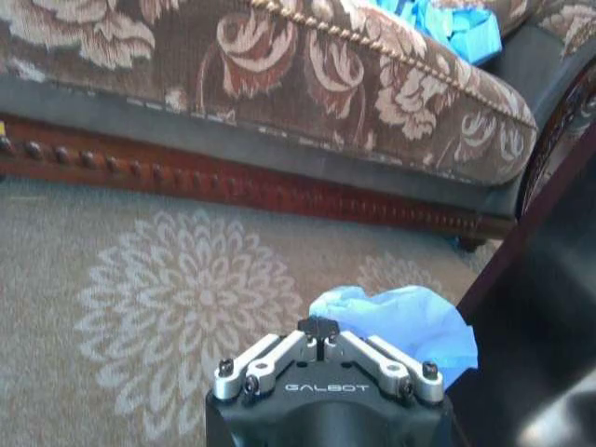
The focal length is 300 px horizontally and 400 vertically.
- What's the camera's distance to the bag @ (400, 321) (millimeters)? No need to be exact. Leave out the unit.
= 221
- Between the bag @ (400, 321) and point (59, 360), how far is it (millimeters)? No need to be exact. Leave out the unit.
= 526
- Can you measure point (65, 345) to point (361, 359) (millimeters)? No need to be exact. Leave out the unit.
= 542
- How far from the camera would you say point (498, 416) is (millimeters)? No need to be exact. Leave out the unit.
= 549
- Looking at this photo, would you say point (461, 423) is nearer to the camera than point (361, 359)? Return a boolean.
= False
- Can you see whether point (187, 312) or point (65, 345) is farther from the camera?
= point (187, 312)
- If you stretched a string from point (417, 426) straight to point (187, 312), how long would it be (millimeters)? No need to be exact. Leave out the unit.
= 571
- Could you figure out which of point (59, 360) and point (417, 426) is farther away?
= point (59, 360)
